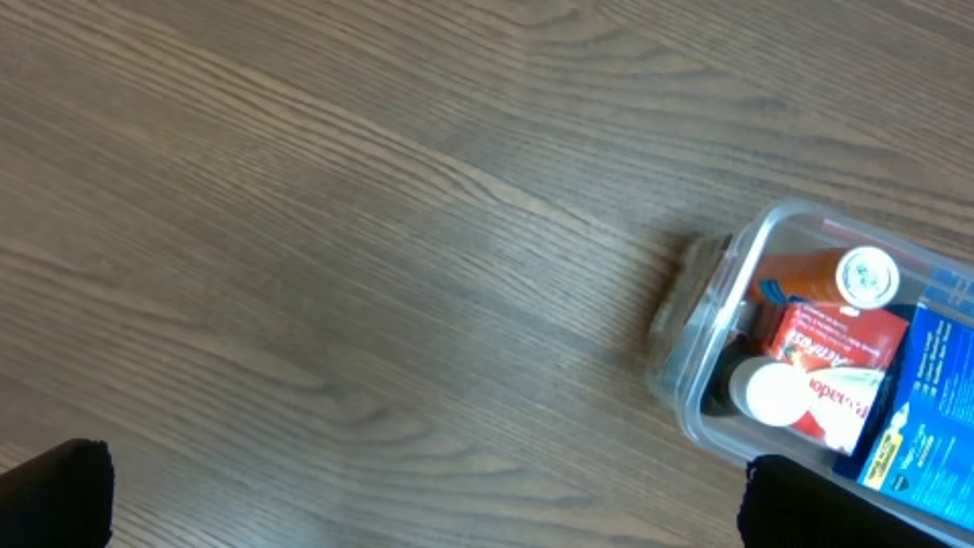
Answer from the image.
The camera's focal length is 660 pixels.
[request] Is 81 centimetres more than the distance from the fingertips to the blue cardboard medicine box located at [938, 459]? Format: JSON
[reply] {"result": true}
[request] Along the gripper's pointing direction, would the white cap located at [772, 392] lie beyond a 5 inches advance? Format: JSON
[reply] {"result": true}
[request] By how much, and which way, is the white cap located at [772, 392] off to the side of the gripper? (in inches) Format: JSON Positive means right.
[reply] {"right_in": 6.3}
